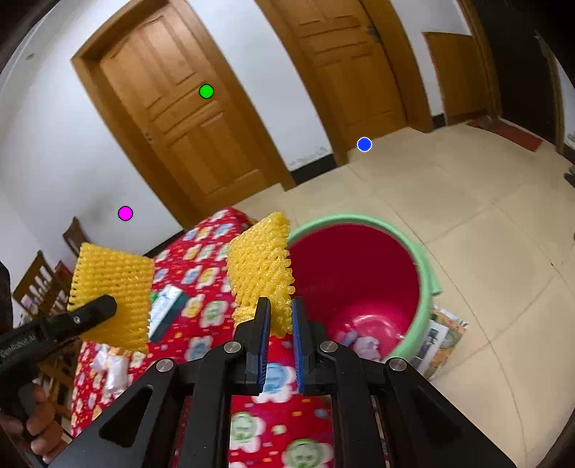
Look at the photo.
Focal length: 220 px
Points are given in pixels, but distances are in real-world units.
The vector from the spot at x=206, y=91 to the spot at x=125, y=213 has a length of 120 cm.
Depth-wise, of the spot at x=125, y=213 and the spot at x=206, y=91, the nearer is the spot at x=206, y=91.
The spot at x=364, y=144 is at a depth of 167 cm.
